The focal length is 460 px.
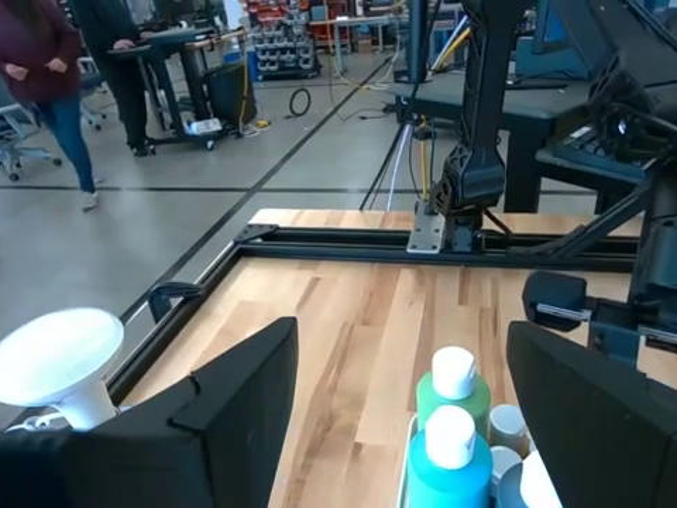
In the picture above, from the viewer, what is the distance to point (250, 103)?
4.593 m

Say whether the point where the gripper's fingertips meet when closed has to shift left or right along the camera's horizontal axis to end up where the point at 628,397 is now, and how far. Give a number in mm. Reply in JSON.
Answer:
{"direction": "right", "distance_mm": 27}

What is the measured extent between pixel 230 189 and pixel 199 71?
1.547 m

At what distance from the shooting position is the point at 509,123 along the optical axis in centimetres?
89.6

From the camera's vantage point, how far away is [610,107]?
32.8 cm

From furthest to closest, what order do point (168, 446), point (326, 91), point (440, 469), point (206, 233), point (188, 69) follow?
point (326, 91), point (188, 69), point (206, 233), point (440, 469), point (168, 446)

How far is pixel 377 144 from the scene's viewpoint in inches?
151.83

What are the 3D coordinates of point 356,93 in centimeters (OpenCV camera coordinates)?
(21.2, -186.7, 533.5)

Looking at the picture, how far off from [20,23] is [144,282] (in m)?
1.532

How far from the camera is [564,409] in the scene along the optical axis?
3.13 inches

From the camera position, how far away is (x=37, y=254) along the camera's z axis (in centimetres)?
276.2

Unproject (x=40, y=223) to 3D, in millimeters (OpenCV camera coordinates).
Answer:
(-1992, -203, 3141)

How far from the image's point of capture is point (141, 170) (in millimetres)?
3895

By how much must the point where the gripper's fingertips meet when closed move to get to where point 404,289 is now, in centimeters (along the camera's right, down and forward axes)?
(7.8, 3.1, 53.6)

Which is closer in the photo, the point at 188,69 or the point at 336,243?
the point at 336,243

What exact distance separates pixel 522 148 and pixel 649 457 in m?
0.936

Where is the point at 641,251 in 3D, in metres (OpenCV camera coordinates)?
(0.206, -0.002, 0.298)

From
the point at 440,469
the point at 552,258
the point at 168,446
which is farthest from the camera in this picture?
the point at 552,258

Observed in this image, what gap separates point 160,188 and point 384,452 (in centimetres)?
340.8

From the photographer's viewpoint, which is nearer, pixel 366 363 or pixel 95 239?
pixel 366 363

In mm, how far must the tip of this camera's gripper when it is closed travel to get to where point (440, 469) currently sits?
177

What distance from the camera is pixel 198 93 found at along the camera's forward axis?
423.5 centimetres

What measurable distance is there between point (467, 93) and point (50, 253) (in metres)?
2.896

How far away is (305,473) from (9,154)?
4.759 metres

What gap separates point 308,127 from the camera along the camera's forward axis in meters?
4.444

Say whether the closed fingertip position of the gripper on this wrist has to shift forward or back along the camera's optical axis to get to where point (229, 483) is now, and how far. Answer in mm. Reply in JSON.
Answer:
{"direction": "back", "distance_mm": 41}
